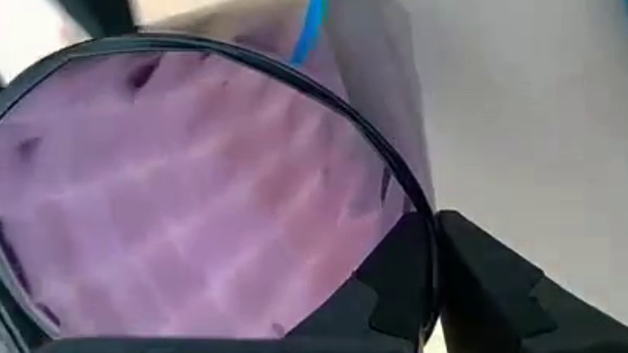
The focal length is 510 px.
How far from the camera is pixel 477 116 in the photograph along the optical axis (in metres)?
0.269

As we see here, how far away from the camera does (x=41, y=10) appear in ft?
1.452

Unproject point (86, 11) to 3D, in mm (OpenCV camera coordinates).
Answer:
(-72, -53, 170)

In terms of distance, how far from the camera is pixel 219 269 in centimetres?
14.0

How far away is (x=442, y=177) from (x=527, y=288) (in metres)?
0.224

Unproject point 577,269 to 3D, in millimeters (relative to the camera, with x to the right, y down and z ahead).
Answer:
(139, 50, 253)

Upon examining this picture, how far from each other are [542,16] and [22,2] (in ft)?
1.381

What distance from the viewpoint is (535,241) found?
0.863 ft

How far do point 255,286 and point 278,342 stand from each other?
0.104 m

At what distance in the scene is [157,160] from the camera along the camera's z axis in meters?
0.139

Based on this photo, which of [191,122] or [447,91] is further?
[447,91]

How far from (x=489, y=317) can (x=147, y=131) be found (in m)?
0.100

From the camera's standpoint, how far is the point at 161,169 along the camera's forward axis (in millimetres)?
140

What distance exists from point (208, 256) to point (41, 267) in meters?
0.038

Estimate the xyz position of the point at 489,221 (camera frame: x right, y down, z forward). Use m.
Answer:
(0.099, 0.025, 0.274)

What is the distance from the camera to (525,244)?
266 millimetres

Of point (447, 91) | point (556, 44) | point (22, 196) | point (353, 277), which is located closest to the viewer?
point (353, 277)

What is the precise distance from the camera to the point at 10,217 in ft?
0.418

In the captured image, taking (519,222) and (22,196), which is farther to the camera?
(519,222)

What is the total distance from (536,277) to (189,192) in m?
0.098

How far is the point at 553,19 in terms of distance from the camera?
9.47 inches

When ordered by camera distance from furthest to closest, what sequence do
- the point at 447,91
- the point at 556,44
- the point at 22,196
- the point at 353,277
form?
the point at 447,91 → the point at 556,44 → the point at 22,196 → the point at 353,277
